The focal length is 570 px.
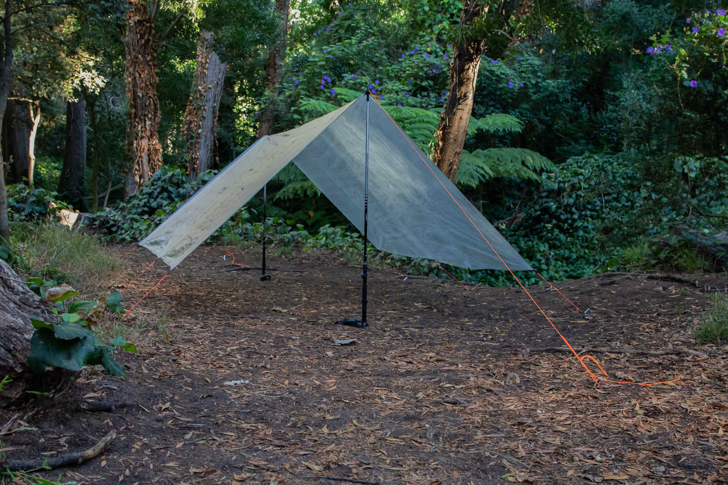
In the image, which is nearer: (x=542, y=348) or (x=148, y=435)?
(x=148, y=435)

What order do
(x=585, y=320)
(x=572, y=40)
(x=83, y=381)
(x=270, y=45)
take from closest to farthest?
(x=83, y=381) → (x=585, y=320) → (x=572, y=40) → (x=270, y=45)

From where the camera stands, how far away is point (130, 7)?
261 inches

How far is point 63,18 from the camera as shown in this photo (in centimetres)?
1033

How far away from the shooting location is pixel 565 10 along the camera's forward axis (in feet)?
19.7

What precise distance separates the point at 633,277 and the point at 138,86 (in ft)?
24.6

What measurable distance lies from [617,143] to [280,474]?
10.6 m

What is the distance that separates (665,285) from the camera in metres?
5.47

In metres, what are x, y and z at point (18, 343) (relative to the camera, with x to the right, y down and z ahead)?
(-1.50, 0.44, 2.46)

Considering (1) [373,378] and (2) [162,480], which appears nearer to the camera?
(2) [162,480]

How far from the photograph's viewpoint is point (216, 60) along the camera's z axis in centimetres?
1172

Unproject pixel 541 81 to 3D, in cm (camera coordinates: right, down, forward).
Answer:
(347, -315, 1107)

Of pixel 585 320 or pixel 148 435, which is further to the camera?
pixel 585 320

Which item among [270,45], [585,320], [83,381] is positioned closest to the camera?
[83,381]

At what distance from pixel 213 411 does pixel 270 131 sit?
1060cm

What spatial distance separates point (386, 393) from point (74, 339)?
1.68 metres

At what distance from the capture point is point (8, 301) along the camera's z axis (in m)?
2.64

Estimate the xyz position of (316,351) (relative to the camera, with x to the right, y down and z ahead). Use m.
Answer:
(-0.34, 0.77, 4.01)

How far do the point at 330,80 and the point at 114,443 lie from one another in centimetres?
949

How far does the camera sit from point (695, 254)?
19.0ft

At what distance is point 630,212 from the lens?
8031mm

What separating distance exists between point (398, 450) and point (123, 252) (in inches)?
232

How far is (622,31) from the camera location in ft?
37.0
